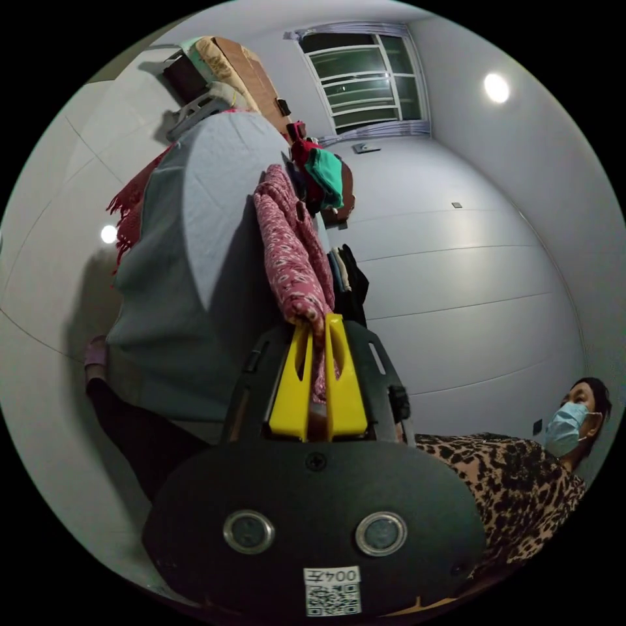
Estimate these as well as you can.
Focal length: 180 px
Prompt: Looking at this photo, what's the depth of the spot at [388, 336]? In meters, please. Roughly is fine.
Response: 1.38 meters

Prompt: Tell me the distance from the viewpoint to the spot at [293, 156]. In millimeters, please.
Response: 696 millimeters

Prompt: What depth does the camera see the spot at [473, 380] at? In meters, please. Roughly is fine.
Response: 1.04 meters

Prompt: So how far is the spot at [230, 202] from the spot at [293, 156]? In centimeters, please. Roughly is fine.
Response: 66 centimeters

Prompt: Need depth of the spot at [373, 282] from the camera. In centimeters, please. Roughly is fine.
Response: 158 centimeters

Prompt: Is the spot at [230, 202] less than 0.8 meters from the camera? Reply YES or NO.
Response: YES

